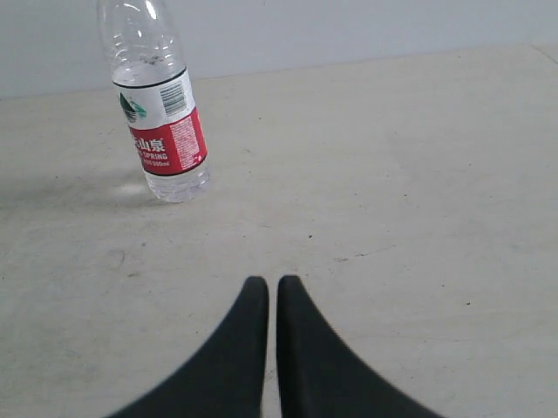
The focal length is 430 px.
Can you estimate how far the point at (167, 57) is from the point at (547, 179) (centimetres)? A rough figure will do. 35 centimetres
Would you say the point at (63, 77) lies more than 100 centimetres from where the camera is? (yes/no) No
Between the point at (167, 57) and the point at (37, 379), which is nearer the lens? The point at (37, 379)
The point at (109, 221) is less than 80 centimetres from camera, true? (yes/no) Yes
What's the distance to the point at (547, 179) from the camera position (centimetres)? A rough figure will do. 39 centimetres
How far does the point at (58, 55) lie from the point of view of this shot (centimetres)? A rough figure will do. 64 centimetres
